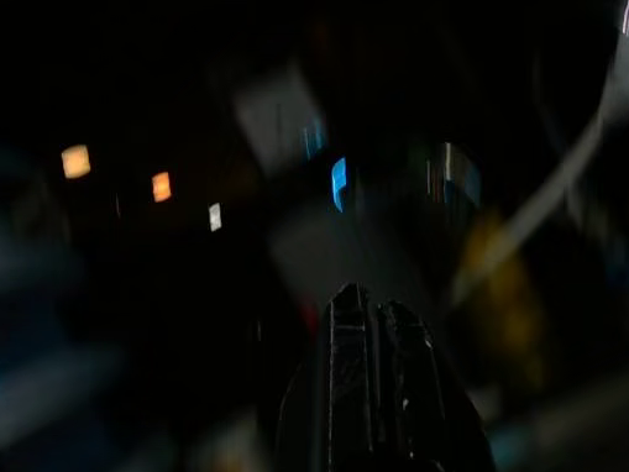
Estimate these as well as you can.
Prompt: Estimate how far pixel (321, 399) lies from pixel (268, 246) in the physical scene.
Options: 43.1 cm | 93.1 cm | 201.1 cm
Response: 43.1 cm

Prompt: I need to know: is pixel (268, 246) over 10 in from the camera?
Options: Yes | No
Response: Yes

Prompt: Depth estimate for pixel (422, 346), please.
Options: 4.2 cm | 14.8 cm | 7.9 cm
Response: 7.9 cm

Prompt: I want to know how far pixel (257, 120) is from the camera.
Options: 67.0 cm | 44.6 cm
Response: 67.0 cm

